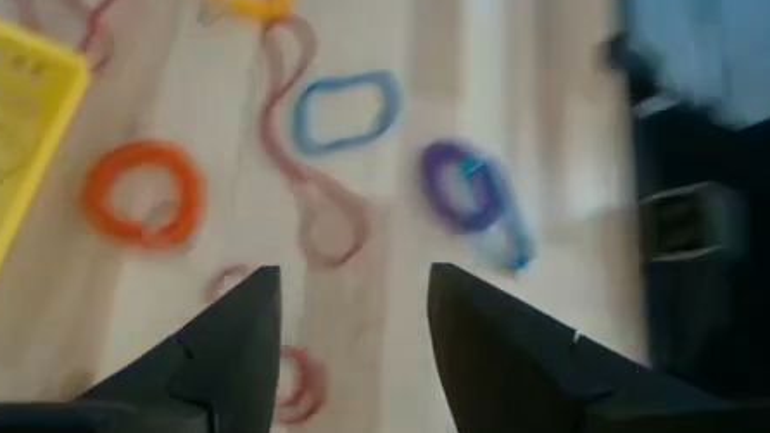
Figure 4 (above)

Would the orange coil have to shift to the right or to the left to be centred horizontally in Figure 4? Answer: right
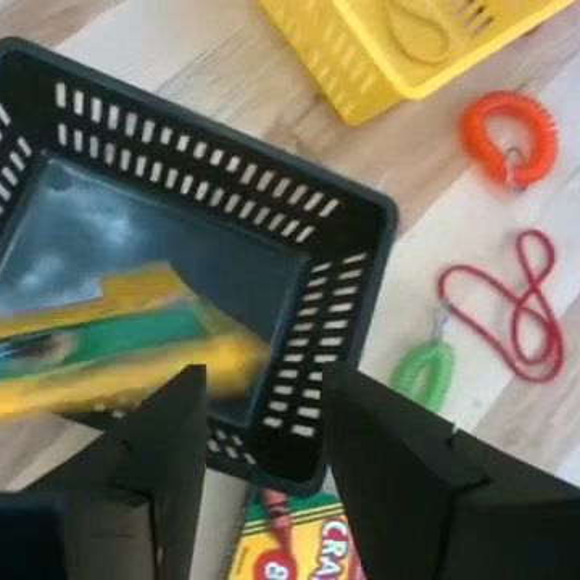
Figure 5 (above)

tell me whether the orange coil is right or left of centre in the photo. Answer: right
